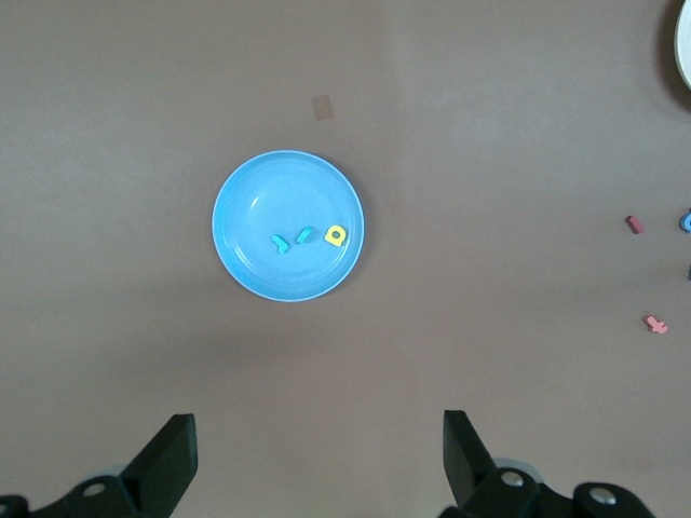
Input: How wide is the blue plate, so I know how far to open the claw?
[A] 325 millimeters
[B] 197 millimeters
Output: [B]
